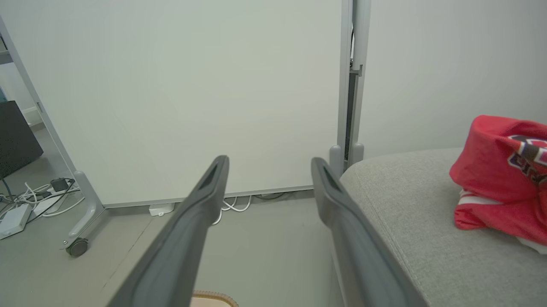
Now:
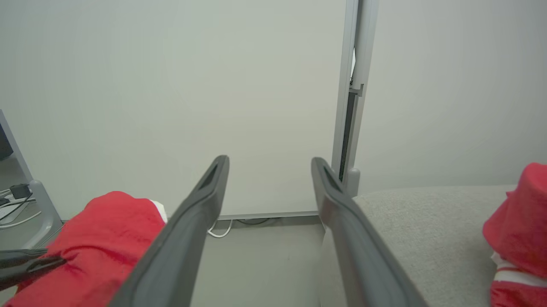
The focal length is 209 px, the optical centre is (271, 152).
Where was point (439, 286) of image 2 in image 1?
[416, 214]
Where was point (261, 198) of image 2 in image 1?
[276, 174]
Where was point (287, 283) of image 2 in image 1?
[303, 244]
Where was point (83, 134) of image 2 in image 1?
[118, 127]
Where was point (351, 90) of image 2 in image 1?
[351, 72]
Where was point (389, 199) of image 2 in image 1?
[384, 161]
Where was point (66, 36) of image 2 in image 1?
[98, 41]
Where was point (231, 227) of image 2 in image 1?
[250, 203]
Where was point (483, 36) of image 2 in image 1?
[474, 10]
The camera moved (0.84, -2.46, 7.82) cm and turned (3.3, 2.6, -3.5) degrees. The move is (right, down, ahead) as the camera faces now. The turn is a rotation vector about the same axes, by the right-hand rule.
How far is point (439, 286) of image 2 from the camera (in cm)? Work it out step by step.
Match in image 1: (416, 214)
Lens distortion: too large to triangulate
Estimated depth ~ 20.2 cm
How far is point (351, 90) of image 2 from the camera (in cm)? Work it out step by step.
Match in image 1: (351, 72)
Lens distortion: small
Corrected for the turn = (351, 72) rotated by (-3.3, -2.6, 3.5) degrees = (343, 91)
Disparity in x = 343 - 351 = -8 px, too small to triangulate
Estimated depth ~ 57.0 cm
